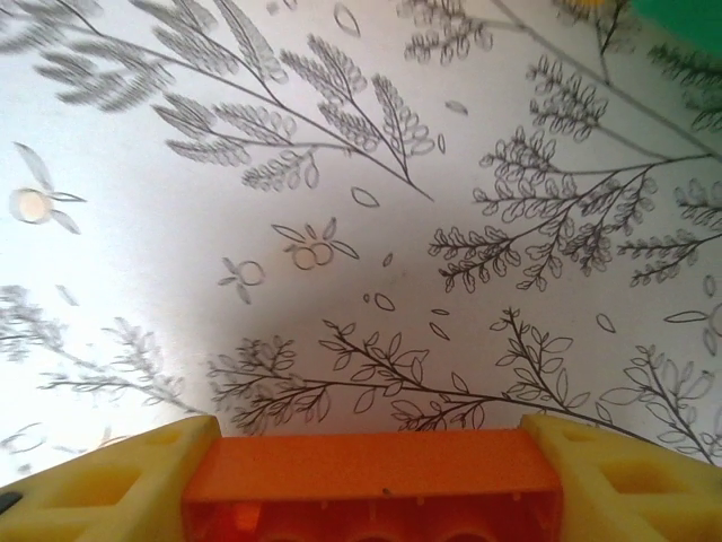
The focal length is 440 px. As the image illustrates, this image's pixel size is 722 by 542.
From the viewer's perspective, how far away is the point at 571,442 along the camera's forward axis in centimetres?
7.7

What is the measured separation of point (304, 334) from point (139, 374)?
4.1cm

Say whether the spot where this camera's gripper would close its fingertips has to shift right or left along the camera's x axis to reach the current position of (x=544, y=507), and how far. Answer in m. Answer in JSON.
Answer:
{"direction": "right", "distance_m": 0.031}

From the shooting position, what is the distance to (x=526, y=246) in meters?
0.10

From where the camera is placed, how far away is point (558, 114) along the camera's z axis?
93 mm

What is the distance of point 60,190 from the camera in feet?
0.32

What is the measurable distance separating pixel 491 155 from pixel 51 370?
0.11 meters

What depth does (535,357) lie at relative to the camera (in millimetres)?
100

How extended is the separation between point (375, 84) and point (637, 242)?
67 mm

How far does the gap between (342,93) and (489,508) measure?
0.277 feet

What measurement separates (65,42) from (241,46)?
0.04 meters

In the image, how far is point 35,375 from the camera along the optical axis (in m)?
0.10

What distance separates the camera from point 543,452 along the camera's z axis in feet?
0.26

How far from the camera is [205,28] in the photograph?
0.305ft

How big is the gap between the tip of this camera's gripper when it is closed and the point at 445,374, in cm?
2.3

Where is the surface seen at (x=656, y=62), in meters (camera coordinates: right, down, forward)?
(0.061, -0.043, 0.091)

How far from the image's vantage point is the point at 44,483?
66 mm

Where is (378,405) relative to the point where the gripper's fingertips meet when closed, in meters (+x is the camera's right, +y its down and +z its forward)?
(0.002, -0.004, 0.010)

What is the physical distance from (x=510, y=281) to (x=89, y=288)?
0.10m

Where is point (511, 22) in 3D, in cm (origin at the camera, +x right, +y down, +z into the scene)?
(3.1, -5.2, 9.1)

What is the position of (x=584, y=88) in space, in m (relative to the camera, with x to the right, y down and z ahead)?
(0.047, -0.038, 0.092)
